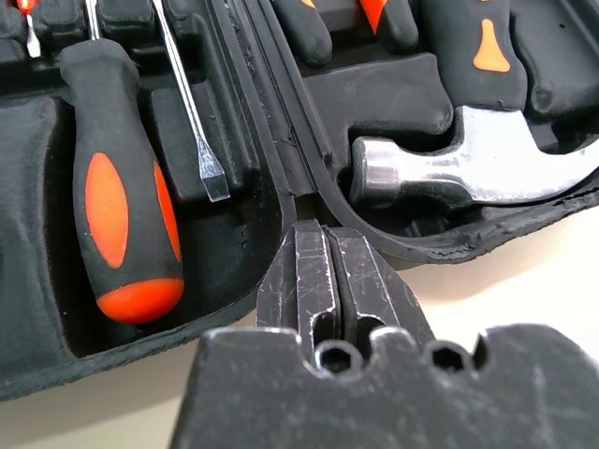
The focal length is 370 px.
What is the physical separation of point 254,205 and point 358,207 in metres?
0.036

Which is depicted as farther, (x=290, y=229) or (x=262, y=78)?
(x=262, y=78)

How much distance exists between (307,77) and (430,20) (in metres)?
0.058

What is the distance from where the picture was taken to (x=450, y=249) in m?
0.107

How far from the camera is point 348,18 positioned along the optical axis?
0.149 metres

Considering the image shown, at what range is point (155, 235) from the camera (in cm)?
10.5

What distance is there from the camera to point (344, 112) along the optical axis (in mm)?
128

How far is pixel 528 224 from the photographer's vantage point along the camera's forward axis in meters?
0.119

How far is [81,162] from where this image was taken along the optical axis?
10.8cm

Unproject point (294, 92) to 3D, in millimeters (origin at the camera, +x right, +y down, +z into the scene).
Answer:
(0, -44, 126)

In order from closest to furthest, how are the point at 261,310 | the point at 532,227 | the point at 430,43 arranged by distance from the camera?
the point at 261,310
the point at 532,227
the point at 430,43

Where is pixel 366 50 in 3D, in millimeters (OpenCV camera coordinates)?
(29, -70, 149)

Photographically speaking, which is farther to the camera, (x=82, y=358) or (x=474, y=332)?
(x=474, y=332)

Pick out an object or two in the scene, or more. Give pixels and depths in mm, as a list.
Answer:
- hammer [467, 168]: 125 mm
- screwdriver handle [118, 206]: 104 mm

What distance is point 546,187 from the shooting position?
0.126 meters

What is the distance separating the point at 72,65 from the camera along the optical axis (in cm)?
12.0

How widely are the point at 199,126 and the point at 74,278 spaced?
0.063 metres

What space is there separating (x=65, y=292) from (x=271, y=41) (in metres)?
0.107
